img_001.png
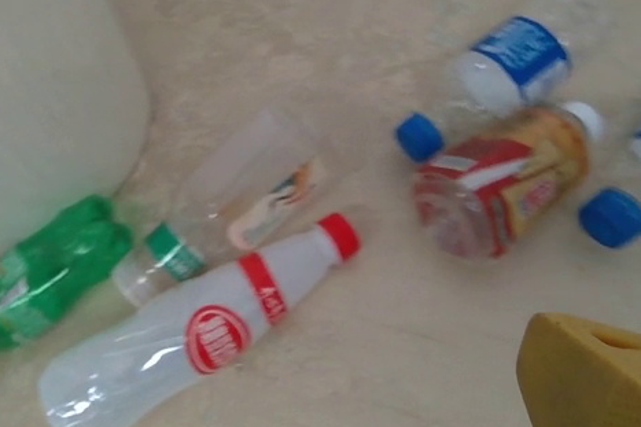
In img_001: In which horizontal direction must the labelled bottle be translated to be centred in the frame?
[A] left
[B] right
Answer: [B]
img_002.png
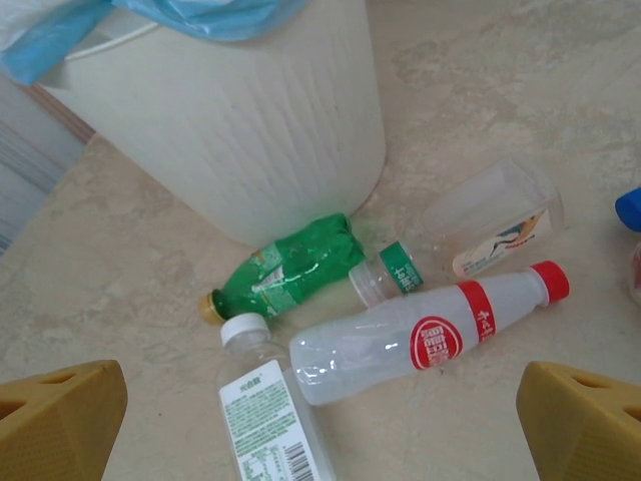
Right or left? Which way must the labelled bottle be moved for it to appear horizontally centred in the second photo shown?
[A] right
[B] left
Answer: [B]
